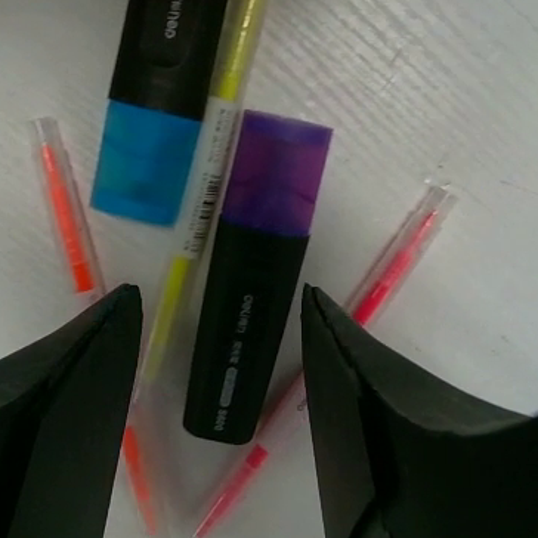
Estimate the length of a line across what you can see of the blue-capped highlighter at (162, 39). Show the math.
Physical size ≈ 2.6 cm
Edges: (122, 31), (216, 51)
Apparent size = √((216 - 122)² + (51 - 31)²) = 96 px
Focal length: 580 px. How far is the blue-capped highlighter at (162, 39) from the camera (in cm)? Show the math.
Distance from the camera = focal length × physical size / apparent size = 580 × 2.6 / 96 = 15.7 cm
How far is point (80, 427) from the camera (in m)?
0.095
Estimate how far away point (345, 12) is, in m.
0.167
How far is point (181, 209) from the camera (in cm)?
17.5
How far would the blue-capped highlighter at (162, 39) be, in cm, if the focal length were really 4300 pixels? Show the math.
Distance from the camera = focal length × physical size / apparent size = 4300 × 2.6 / 96 = 116.5 cm
